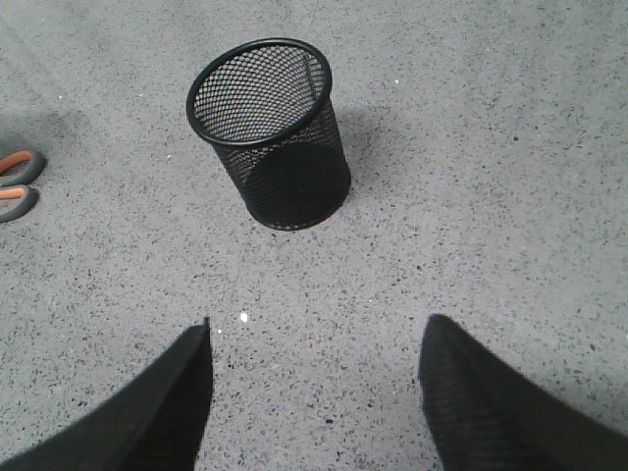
The side-to-side move that centers the gripper on the scissors is 26 cm left.
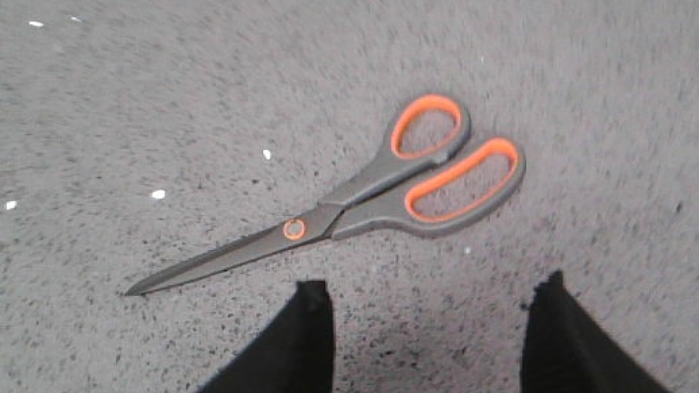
The side-to-side move that centers the gripper on the scissors is 2 cm left.
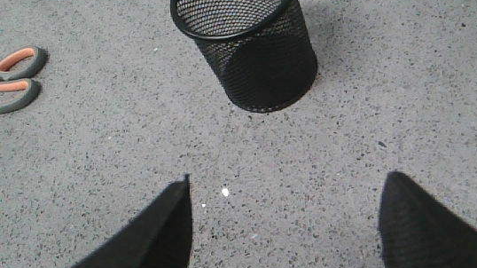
The side-to-side move that centers the gripper on the scissors is 26 cm left.
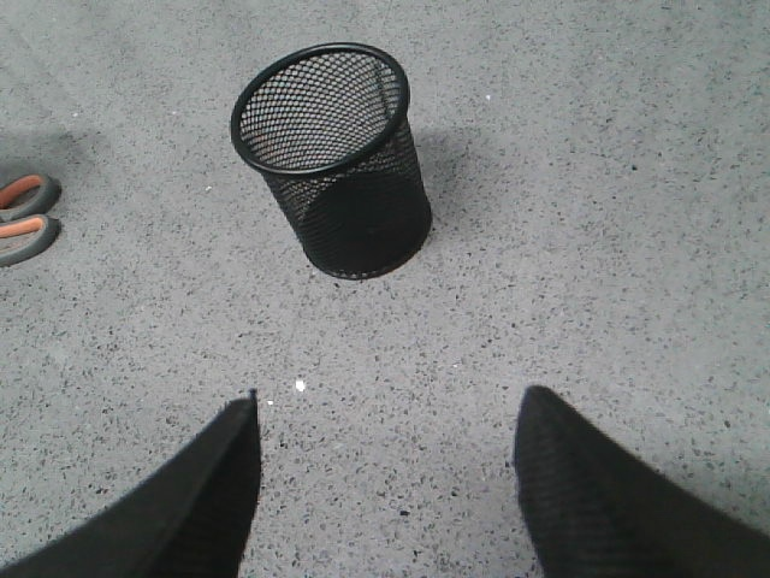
The side-to-side move that centers the gripper on the scissors is 26 cm left.
